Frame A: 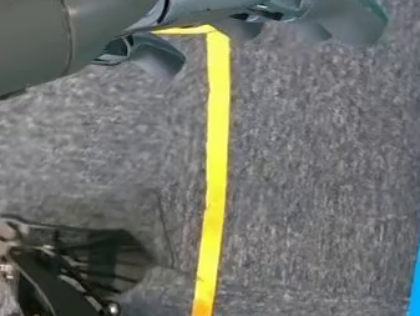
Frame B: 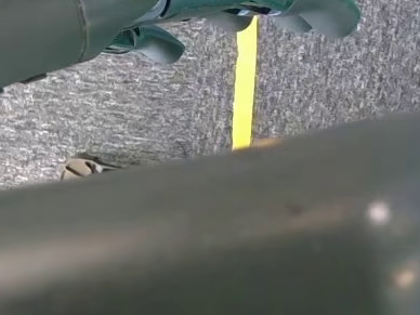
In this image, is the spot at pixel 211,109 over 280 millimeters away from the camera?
yes
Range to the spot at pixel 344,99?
roughly 503 millimeters
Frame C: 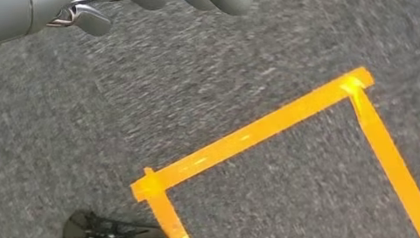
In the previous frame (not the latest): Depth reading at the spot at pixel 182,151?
roughly 527 millimeters
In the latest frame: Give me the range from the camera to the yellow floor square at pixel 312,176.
roughly 607 millimeters
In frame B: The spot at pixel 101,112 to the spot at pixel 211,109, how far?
roughly 121 millimeters
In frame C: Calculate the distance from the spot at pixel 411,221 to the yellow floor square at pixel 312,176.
roughly 167 millimeters
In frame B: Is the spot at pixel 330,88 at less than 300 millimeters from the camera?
no
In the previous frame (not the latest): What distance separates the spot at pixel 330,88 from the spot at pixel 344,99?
roughly 20 millimeters
